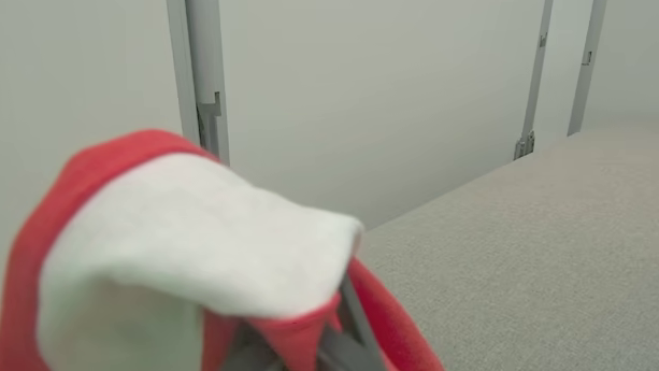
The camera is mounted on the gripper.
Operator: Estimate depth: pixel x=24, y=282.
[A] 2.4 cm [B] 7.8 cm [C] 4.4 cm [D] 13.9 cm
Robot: B
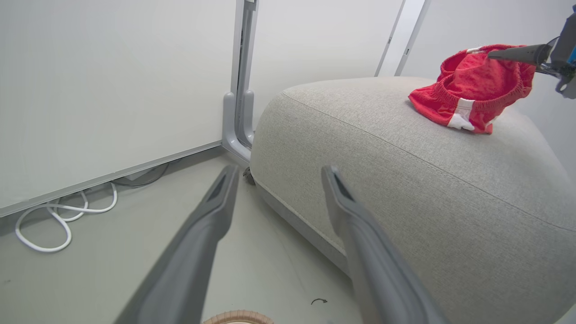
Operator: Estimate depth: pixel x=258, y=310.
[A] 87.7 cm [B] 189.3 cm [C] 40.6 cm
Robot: C
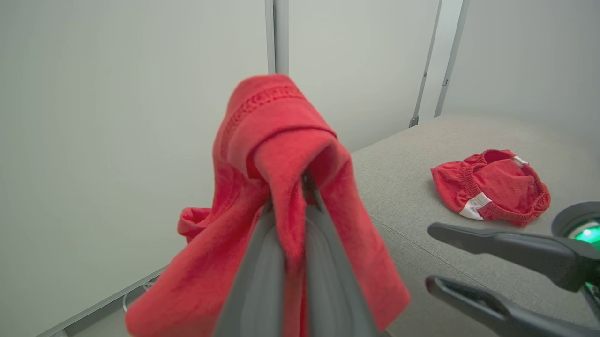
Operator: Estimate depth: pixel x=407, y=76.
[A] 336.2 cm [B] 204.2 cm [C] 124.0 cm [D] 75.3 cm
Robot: C
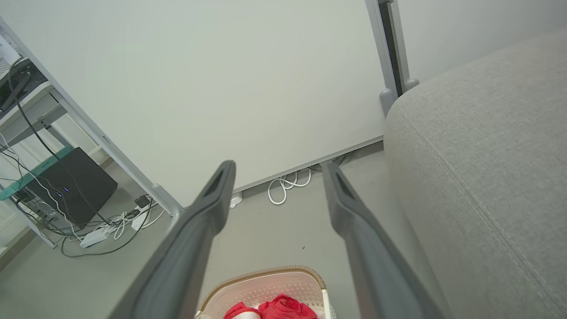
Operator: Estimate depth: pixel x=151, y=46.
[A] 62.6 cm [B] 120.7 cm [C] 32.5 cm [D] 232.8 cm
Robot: A
